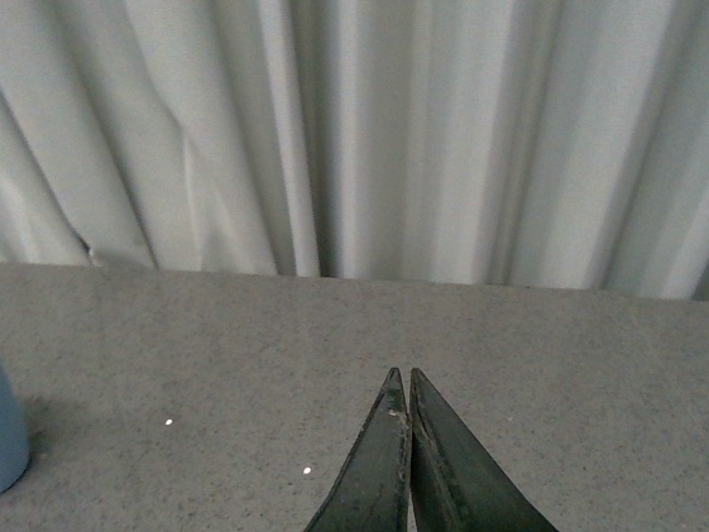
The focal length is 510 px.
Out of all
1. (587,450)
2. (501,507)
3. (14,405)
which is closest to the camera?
(501,507)

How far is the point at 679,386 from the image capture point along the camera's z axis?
467 millimetres

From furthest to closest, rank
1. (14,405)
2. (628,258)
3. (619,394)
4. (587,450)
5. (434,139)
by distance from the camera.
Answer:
(628,258), (434,139), (619,394), (587,450), (14,405)

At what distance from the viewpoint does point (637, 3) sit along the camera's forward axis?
447mm

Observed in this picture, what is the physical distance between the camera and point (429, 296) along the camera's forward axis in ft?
1.942

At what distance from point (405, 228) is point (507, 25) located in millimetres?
250

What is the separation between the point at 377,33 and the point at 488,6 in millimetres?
104

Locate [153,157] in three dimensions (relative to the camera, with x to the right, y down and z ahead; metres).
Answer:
(-0.233, -0.126, 0.581)

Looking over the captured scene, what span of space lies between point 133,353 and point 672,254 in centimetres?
60.3

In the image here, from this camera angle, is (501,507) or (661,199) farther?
(661,199)

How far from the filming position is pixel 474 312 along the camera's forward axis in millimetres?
563

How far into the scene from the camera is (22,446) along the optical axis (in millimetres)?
376

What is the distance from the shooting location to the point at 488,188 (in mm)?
546

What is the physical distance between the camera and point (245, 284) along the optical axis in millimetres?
606

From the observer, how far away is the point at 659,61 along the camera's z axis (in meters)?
0.468

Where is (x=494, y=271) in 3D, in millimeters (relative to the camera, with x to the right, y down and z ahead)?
(176, 6, 634)

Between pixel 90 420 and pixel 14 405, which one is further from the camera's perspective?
pixel 90 420

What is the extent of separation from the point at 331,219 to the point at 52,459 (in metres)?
0.365

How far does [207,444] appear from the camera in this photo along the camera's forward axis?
41.0cm

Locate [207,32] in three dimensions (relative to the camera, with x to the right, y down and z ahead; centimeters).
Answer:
(-13.8, -22.0, 47.0)

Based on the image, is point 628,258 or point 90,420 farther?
point 628,258

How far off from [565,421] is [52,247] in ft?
2.033

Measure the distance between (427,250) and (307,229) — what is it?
0.500 ft
